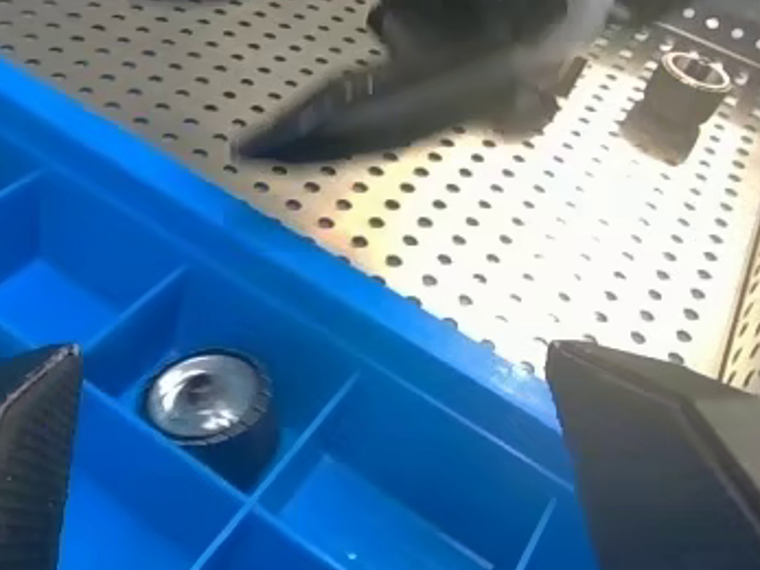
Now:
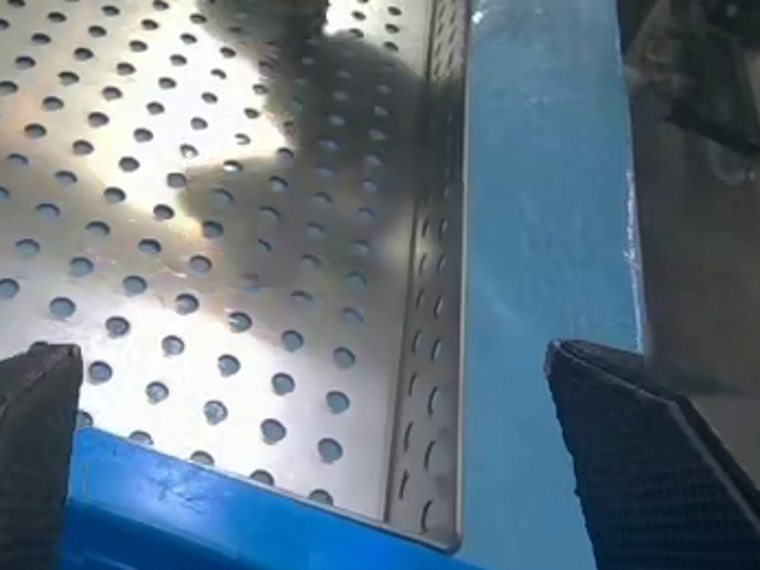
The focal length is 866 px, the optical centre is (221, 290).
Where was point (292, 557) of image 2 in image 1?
hidden
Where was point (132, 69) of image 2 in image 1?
[511, 177]
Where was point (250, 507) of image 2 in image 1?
hidden
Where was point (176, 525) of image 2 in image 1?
[557, 424]
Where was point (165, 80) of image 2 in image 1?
[536, 189]
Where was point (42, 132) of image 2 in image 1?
[442, 209]
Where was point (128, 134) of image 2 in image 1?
[504, 222]
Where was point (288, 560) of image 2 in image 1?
hidden
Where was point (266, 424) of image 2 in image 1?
hidden
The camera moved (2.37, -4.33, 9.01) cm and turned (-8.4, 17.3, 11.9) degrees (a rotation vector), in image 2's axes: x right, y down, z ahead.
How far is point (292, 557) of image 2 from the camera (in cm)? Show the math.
Match in image 1: hidden, so can't triangulate
Depth by eye ≈ 12.5 cm
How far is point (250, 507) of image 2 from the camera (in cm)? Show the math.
Match in image 1: hidden, so can't triangulate
Depth by eye ≈ 12.8 cm
